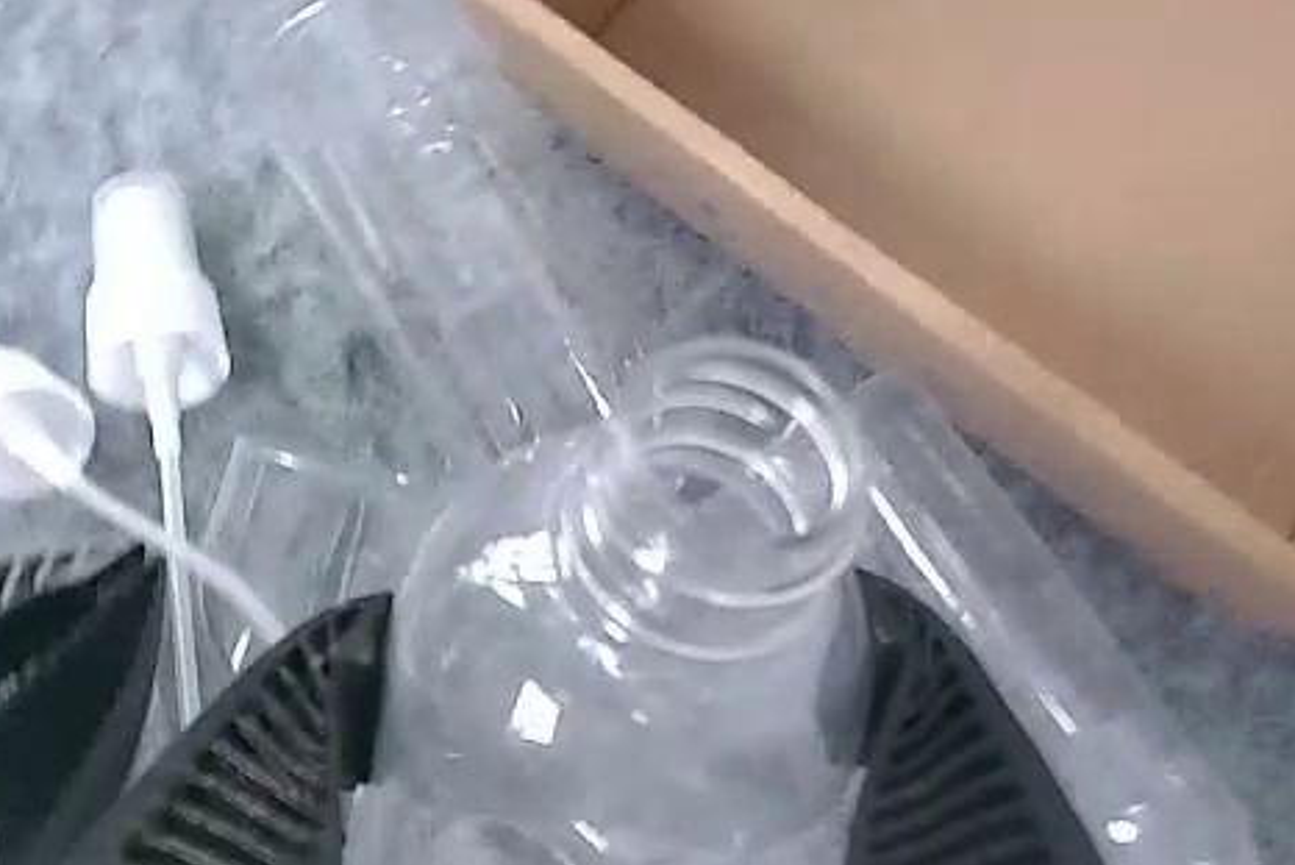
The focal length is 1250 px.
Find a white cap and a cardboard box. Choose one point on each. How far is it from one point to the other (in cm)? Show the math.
White cap: pixel (151, 296), depth ≈ 24.2 cm
Cardboard box: pixel (1096, 70), depth ≈ 22.7 cm
Gap in the image plane ≈ 18.1 cm
Depth gap = 24.2 - 22.7 = 1.5 cm
Total distance = √(gap in the image plane² + depth gap²) = √(18.1² + 1.5²) = 18.2 cm
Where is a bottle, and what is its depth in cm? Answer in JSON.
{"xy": [634, 668], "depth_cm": 12.0}
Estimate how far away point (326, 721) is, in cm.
11.0
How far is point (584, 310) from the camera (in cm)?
24.3
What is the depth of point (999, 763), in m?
0.10
